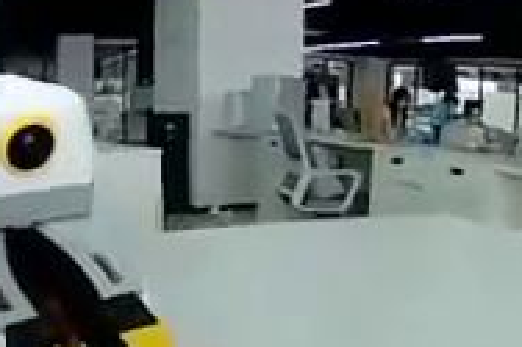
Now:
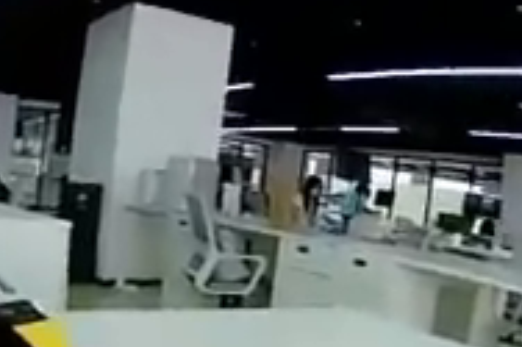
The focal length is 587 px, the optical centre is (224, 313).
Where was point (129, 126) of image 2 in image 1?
[209, 52]
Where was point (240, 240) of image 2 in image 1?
[332, 155]
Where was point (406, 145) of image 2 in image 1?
[490, 53]
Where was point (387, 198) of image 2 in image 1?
[475, 107]
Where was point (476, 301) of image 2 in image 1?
out of view
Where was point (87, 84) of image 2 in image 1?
[162, 15]
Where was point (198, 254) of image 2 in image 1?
[291, 172]
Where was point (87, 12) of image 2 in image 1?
out of view
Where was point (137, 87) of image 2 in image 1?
[212, 12]
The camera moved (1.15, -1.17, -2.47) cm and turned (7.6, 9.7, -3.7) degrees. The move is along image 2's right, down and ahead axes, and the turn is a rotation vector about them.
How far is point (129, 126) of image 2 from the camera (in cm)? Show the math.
Match in image 1: (209, 52)
Lens distortion: too large to triangulate
Estimated depth ≈ 470.4 cm
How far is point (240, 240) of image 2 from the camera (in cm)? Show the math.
Match in image 1: (332, 155)
Lens distortion: too large to triangulate
Estimated depth ≈ 374.9 cm
